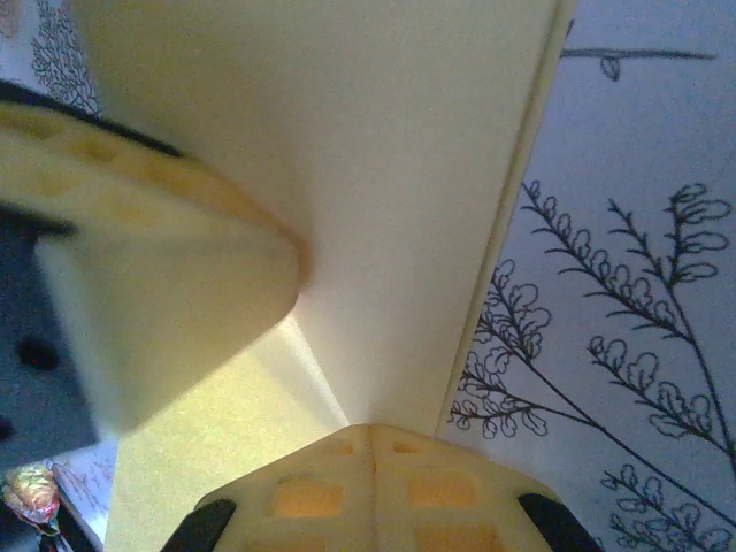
Q1. Estimate depth: the point at [312, 132]. I need it in centimetres.
A1. Roughly 8 cm.

Q2. Depth of the point at [269, 366] from the viewer in centimetres?
A2. Roughly 11 cm.

Q3. Camera distance of the point at [189, 17] in centimetres?
A3. Roughly 9 cm.

Q4. Estimate the camera's range to the point at [252, 79]. I need it in centimetres.
A4. Roughly 8 cm.

Q5. How far back from the lens is the point at [54, 120] in centimetres?
A5. Roughly 8 cm.

Q6. i need the depth for the point at [127, 351]
I need it in centimetres.
A6. Roughly 6 cm.

Q7. What's the range from the camera to the point at [130, 366] in centimetres?
A7. Roughly 6 cm.

